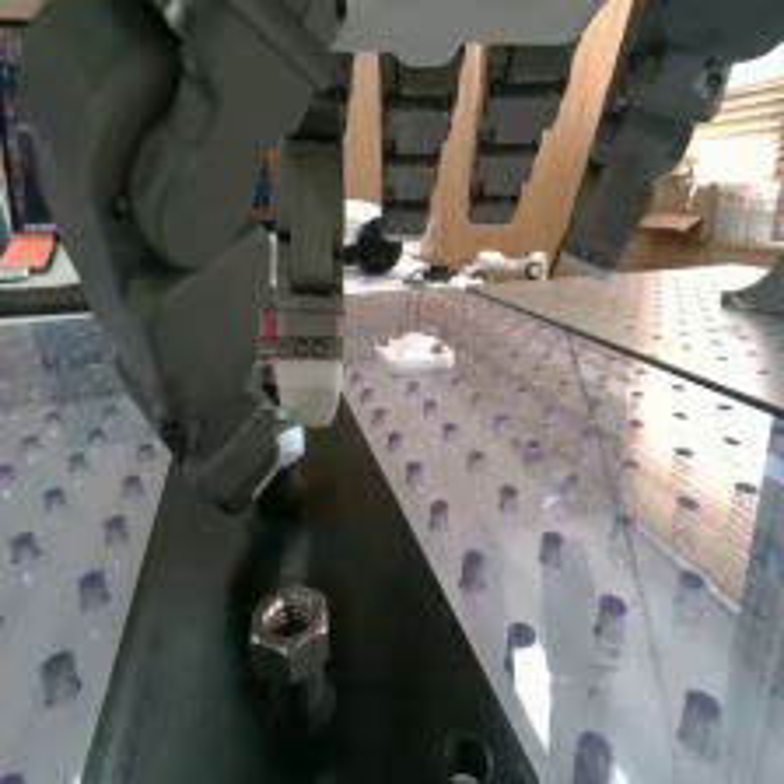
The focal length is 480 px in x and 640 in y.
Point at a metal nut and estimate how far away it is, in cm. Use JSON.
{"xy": [288, 645], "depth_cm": 7.6}
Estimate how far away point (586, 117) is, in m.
2.94
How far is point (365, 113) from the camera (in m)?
2.49
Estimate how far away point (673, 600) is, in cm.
11.6
